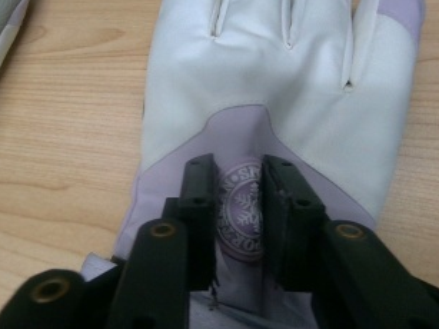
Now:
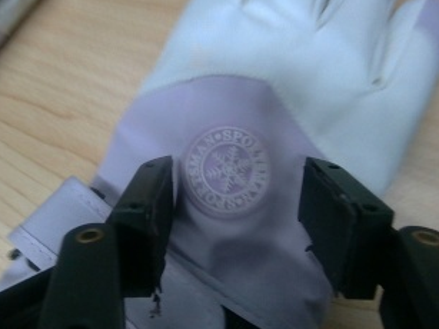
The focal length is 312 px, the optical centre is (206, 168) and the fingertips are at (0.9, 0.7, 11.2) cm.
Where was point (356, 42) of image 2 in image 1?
[325, 46]
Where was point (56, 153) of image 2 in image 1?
[61, 228]
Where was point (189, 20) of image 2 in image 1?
[169, 66]
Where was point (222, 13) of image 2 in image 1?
[199, 51]
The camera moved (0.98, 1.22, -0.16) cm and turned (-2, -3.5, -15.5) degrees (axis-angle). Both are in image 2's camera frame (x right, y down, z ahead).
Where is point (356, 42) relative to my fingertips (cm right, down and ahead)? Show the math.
Match in image 1: (325, 46)
Lens distortion: small
With the camera's turn undone = (325, 46) rotated by (2, 3.5, 15.5) degrees = (380, 70)
Shift in y = 70 - 42 = 28 px
Pixels from centre = 70 - 168 = -98 px
Depth = (focal length * move down - pixels from centre * move ahead) / shift = (312 * 1.22 - (-98) * (-0.16)) / 28 = (380.64 - 15.68) / 28 = 364.96 / 28 = 13.0 cm
Right of the camera = (x - centre x) * depth / focal length = (356 - 206) * 13.0 / 312 = 6.2 cm
Down from the camera = (y - centre y) * depth / focal length = (42 - 168) * 13.0 / 312 = -5.2 cm
From the fingertips = (right, down, depth) - fingertips = (6.2, -5.2, 13.0) - (0.9, 0.7, 11.2) = (5.3, -5.9, 1.8) cm
If I closed now, would that point be between the fingertips? no
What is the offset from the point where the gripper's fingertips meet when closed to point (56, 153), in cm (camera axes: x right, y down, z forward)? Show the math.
Match in image 1: (61, 228)
Lens distortion: small
With the camera's turn undone = (61, 228) rotated by (2, 3.5, 15.5) degrees = (75, 178)
Shift in y = 178 - 153 = 25 px
Pixels from centre = 178 - 168 = 10 px
Depth = (focal length * move down - pixels from centre * move ahead) / shift = (312 * 1.22 - 10 * (-0.16)) / 25 = (380.64 - (-1.6)) / 25 = 382.24 / 25 = 15.3 cm
Right of the camera = (x - centre x) * depth / focal length = (56 - 206) * 15.3 / 312 = -7.4 cm
Down from the camera = (y - centre y) * depth / focal length = (153 - 168) * 15.3 / 312 = -0.7 cm
From the fingertips = (right, down, depth) - fingertips = (-7.4, -0.7, 15.3) - (0.9, 0.7, 11.2) = (-8.3, -1.4, 4.1) cm
If I closed now, would that point be between the fingertips? no
